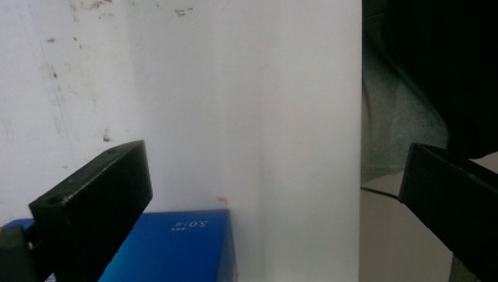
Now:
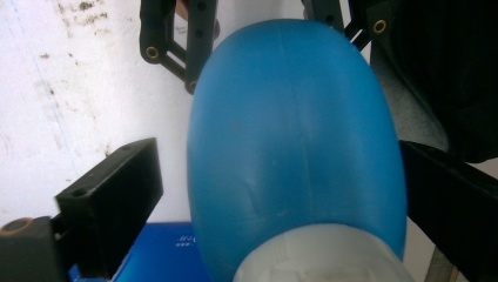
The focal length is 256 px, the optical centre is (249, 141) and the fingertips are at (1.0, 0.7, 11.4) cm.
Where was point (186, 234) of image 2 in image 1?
[181, 220]
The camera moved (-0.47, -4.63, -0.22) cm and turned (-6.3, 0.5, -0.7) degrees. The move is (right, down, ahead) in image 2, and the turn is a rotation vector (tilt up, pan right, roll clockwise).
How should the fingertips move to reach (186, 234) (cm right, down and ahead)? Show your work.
Same point in image 1: (181, 220)
Lens distortion: small
Corrected for the turn = (181, 220) rotated by (6.3, -0.5, 0.7) degrees = (180, 189)
Parallax in y = 189 - 234 = -45 px
Pixels from centre = 189 - 141 = 48 px
Depth = (focal length * move down - pixels from centre * move ahead) / parallax = (256 * (-4.63) - 48 * (-0.22)) / (-45) = (-1185.28 - (-10.56)) / (-45) = -1174.72 / (-45) = 26.1 cm
Right of the camera = (x - centre x) * depth / focal length = (186 - 249) * 26.1 / 256 = -6.4 cm
Down from the camera = (y - centre y) * depth / focal length = (234 - 141) * 26.1 / 256 = 9.5 cm
From the fingertips = (right, down, depth) - fingertips = (-6.4, 9.5, 26.1) - (1.0, 0.7, 11.4) = (-7.4, 8.8, 14.7) cm
Between the fingers? no
